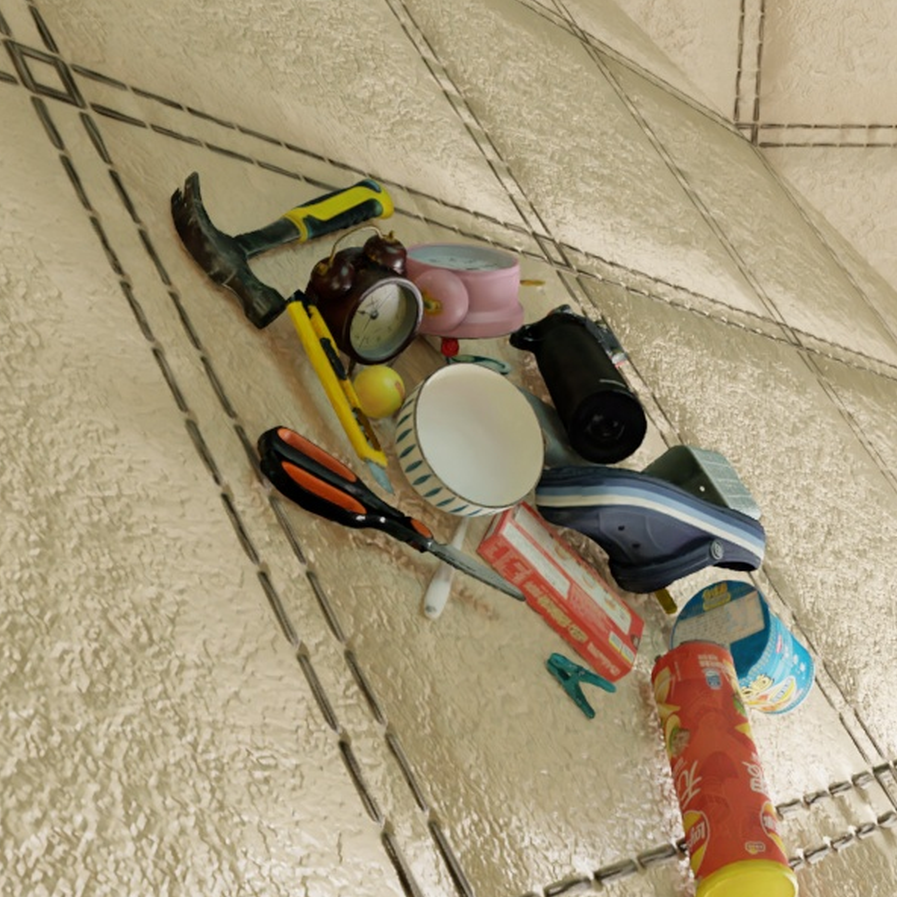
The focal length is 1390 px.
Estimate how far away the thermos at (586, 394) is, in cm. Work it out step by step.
Opposite edges: (547, 313), (630, 456)
Physical span across the line of sight ~ 15.1 cm
Apparent span = sqrt((630 - 547)**2 + (456 - 313)**2) = 165 px
Depth = focal length * physical span / apparent span = 1390 * 15.1 / 165 = 127.2 cm
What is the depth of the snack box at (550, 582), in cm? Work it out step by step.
Opposite edges: (491, 521), (633, 665)
Physical span across the line of sight ~ 15.9 cm
Apparent span = sqrt((633 - 491)**2 + (665 - 521)**2) = 202 px
Depth = focal length * physical span / apparent span = 1390 * 15.9 / 202 = 109.4 cm
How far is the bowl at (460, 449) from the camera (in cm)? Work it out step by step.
Opposite edges: (469, 363), (469, 517)
Physical span across the line of sight ~ 11.6 cm
Apparent span = 517 - 363 = 154 px
Depth = focal length * physical span / apparent span = 1390 * 11.6 / 154 = 104.7 cm
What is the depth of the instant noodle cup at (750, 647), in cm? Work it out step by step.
Opposite edges: (690, 598), (808, 693)
Physical span across the line of sight ~ 13.1 cm
Apparent span = sqrt((808 - 690)**2 + (693 - 598)**2) = 151 px
Depth = focal length * physical span / apparent span = 1390 * 13.1 / 151 = 120.6 cm
